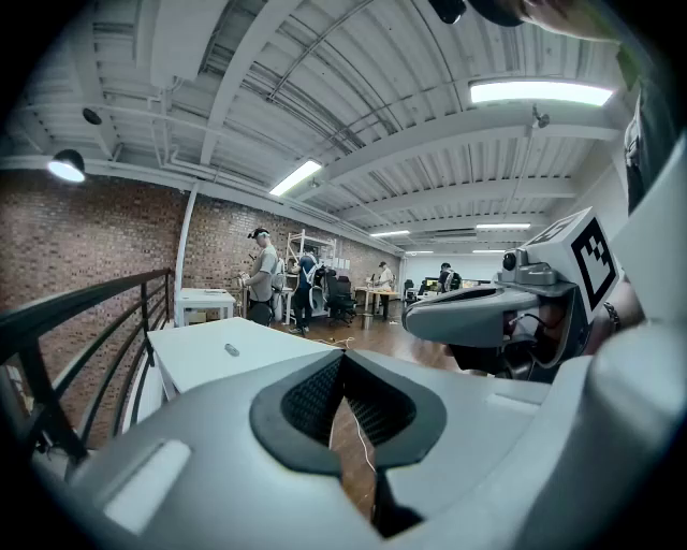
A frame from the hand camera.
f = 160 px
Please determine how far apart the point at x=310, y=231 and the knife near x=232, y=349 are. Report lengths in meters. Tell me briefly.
~3.79 m
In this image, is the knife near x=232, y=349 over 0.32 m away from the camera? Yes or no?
Yes
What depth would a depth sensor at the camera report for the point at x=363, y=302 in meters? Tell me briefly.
Roughly 5.56 m.
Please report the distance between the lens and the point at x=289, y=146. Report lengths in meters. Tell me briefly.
The camera is 1.97 m from the point at x=289, y=146.
